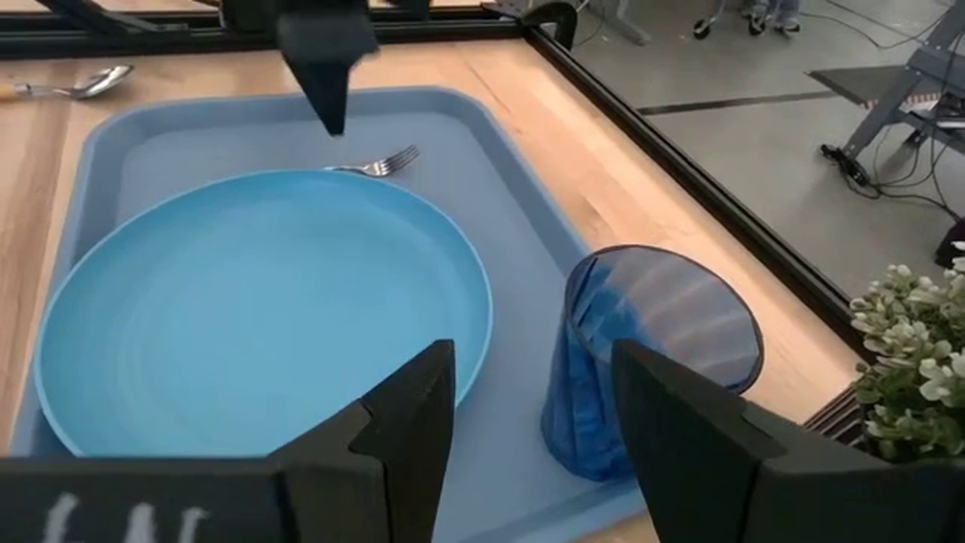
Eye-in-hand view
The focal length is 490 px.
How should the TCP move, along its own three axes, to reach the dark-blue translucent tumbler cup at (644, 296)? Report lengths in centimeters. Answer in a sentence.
In the end effector's frame, the offset from the fingertips to the dark-blue translucent tumbler cup at (644, 296) is 7.4 cm to the right, 4.7 cm down and 14.3 cm forward.

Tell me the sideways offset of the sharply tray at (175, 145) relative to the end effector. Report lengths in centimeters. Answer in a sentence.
The left-right offset of the sharply tray at (175, 145) with respect to the end effector is 28.3 cm to the left.

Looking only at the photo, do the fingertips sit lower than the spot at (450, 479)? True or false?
False.

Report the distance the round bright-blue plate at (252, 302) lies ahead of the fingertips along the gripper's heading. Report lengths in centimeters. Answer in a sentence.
The along-axis distance from the fingertips to the round bright-blue plate at (252, 302) works out to 19.6 cm.

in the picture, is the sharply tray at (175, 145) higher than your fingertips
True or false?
True.

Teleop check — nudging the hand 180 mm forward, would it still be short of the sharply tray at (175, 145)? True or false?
true

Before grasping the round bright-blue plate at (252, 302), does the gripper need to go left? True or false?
true

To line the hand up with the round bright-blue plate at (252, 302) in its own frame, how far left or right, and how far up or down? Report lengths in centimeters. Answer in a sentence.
The alignment correction needed for the round bright-blue plate at (252, 302) in the gripper's frame is 16.4 cm to the left and 7.5 cm down.

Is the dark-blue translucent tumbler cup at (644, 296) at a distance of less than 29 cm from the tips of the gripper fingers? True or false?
true

